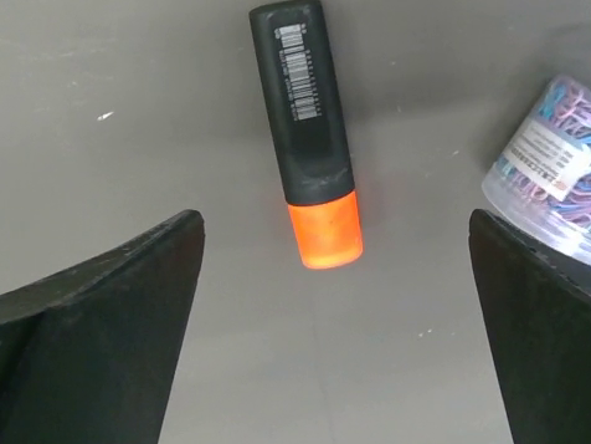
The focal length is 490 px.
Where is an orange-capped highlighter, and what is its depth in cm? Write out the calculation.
Position in the image: (307, 146)
Opposite edges: (273, 141), (344, 127)
Size in pixels = sqrt((344 - 273)^2 + (141 - 127)^2) = 72 px
Physical size: about 2.6 cm
Distance = focal length * physical size / size in pixels = 490 * 2.6 / 72 = 17.7 cm
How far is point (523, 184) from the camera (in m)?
0.18
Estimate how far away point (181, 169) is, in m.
0.18
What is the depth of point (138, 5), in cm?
15.4
